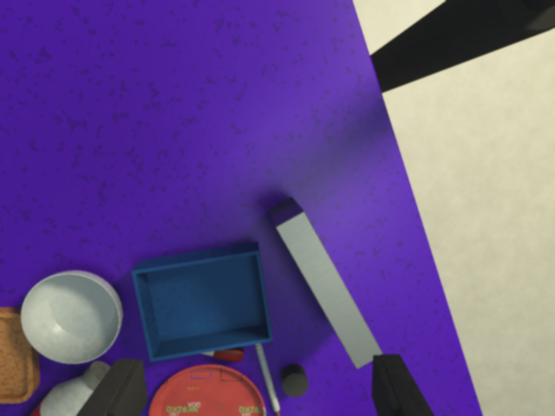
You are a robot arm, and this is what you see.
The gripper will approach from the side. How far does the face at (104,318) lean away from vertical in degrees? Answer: 90
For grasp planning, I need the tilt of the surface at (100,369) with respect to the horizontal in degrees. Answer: 90
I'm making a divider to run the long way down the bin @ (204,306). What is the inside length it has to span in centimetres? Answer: 12.3
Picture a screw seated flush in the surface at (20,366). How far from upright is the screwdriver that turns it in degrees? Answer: 0
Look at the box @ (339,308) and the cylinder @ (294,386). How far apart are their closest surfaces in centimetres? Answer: 6.4
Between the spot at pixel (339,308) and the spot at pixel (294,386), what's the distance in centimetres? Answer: 15.2
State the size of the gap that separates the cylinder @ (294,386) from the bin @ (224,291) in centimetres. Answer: 5.5
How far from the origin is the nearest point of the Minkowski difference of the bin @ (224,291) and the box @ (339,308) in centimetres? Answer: 2.9
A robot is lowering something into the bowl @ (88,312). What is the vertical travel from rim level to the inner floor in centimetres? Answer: 3.1
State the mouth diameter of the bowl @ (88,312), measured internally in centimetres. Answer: 9.6
